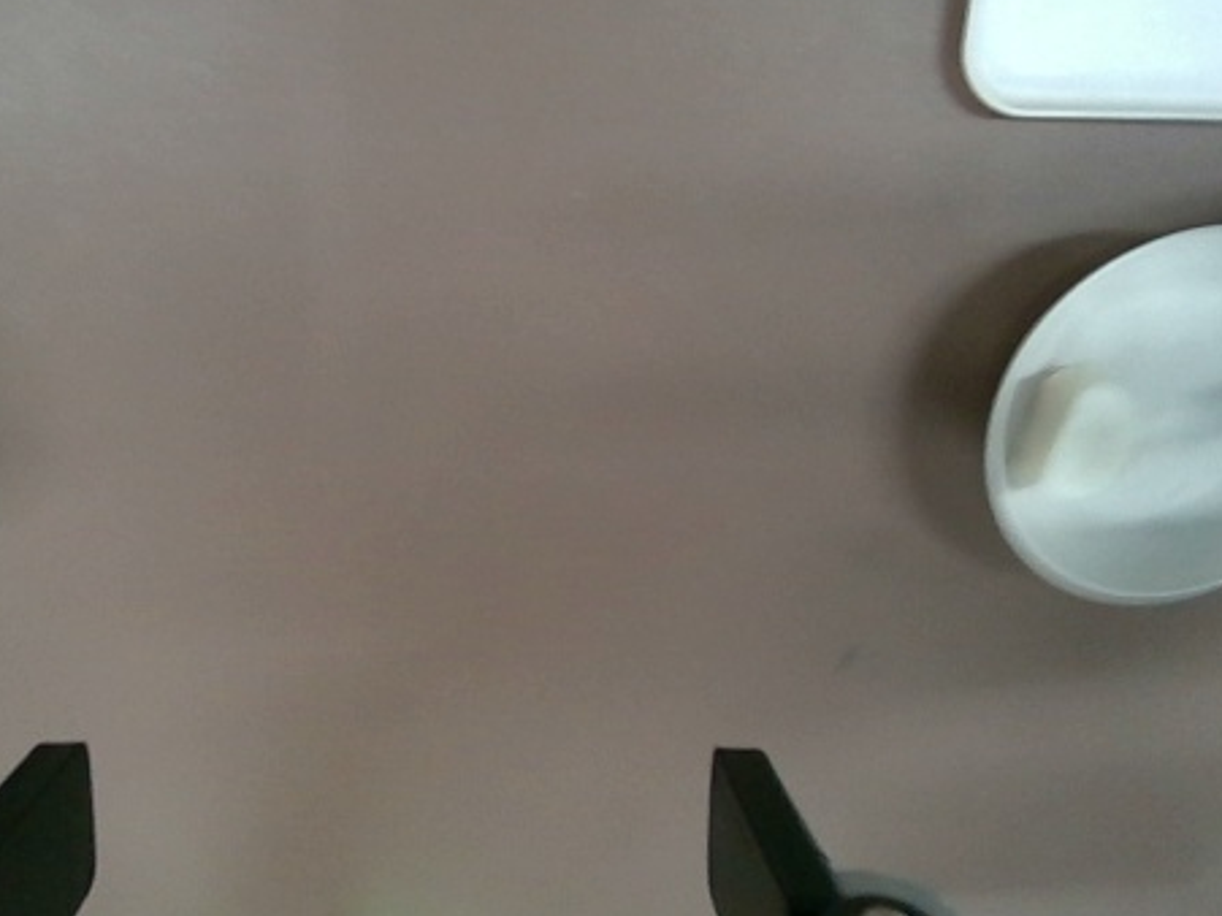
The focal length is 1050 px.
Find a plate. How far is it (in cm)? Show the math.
Pixel: (1190, 486)
Edges: (1154, 242), (1154, 602)
Span in pixels = 602 - 242 = 360 px
Physical span ~ 19.9 cm
Distance = focal length * physical span / span in pixels = 1050 * 19.9 / 360 = 58.0 cm
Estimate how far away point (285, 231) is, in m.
0.535
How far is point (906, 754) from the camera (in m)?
0.631
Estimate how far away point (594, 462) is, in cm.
57.3
